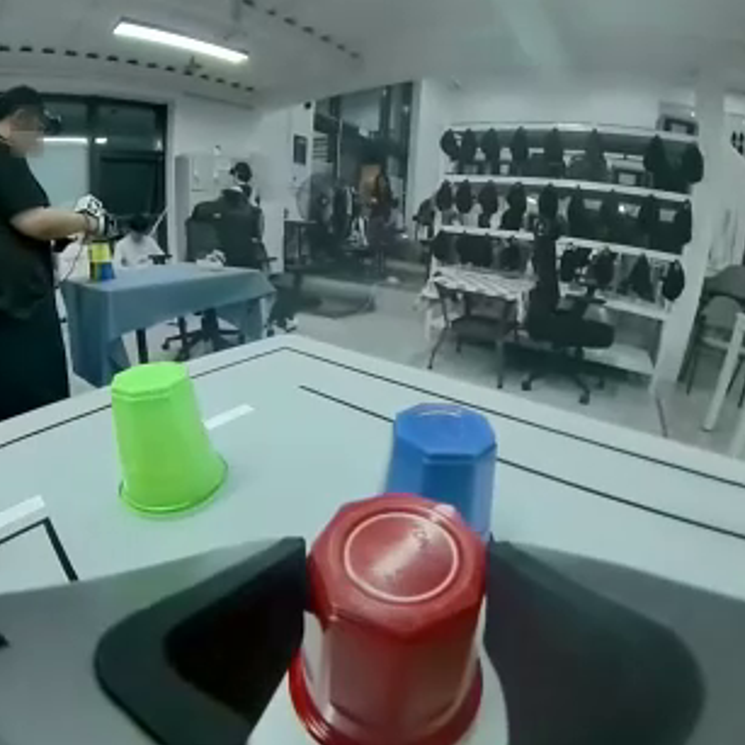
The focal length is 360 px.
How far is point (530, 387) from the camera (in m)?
2.401
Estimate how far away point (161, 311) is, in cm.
122.6
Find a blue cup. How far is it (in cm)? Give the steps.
Position in the image: (442, 464)
Edge pixels: (390, 458), (493, 474)
Apparent size = √((493 - 390)² + (474 - 458)²) = 104 px
Physical size ≈ 4.5 cm
Depth = focal length × physical size / apparent size = 360 × 4.5 / 104 = 15.6 cm
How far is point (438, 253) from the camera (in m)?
3.070
